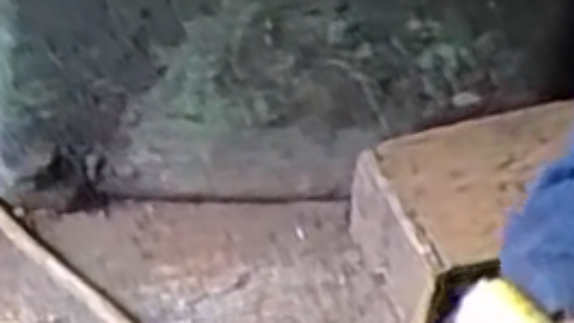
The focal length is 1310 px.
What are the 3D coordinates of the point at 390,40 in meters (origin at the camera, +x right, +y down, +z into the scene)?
(0.112, -0.130, 1.417)

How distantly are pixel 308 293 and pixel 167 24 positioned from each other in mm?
327

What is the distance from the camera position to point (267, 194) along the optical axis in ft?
4.972

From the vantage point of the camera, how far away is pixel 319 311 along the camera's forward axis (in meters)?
1.410

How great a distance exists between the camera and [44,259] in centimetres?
142.0

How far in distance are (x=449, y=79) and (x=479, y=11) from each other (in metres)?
0.090

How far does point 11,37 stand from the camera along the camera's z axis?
139.8 cm

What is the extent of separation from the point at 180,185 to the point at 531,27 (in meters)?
0.431

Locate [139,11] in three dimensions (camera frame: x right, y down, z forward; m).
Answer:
(-0.156, -0.158, 1.381)

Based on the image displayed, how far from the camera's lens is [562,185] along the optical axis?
243 millimetres

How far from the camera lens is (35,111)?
4.718ft

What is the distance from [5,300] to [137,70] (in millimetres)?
286

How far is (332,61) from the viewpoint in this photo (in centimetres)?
143.3

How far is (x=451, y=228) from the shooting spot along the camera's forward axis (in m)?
1.319

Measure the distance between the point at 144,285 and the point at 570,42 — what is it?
1.732 ft

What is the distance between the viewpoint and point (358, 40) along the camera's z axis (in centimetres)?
141.6

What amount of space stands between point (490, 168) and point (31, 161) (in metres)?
0.495

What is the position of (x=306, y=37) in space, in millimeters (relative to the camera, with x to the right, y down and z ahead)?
(21, -133, 1411)
